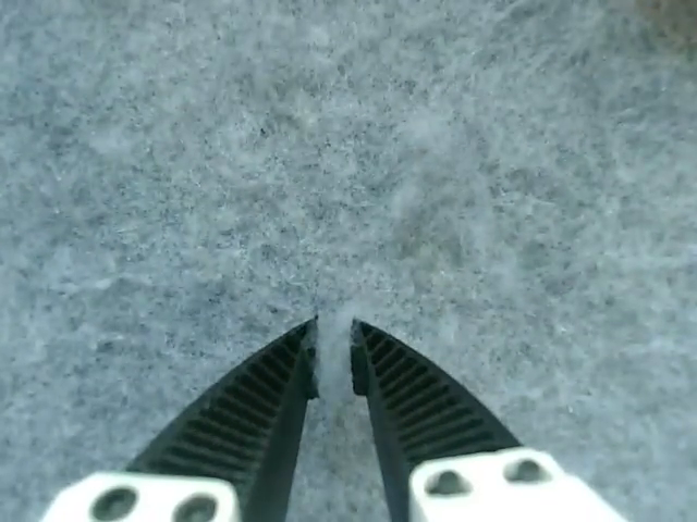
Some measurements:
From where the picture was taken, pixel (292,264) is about 5.5 in away.
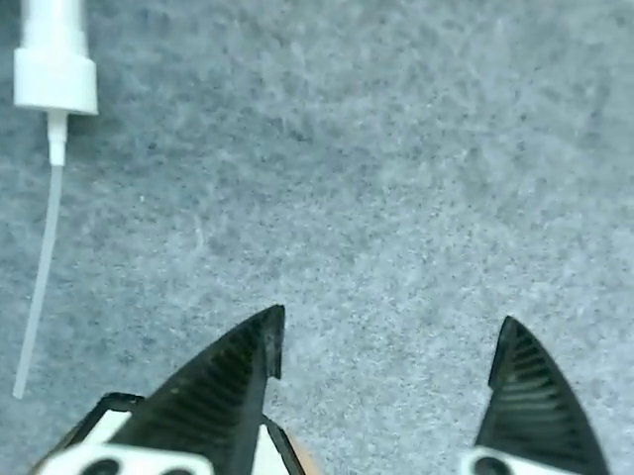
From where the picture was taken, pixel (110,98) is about 6.0 in away.
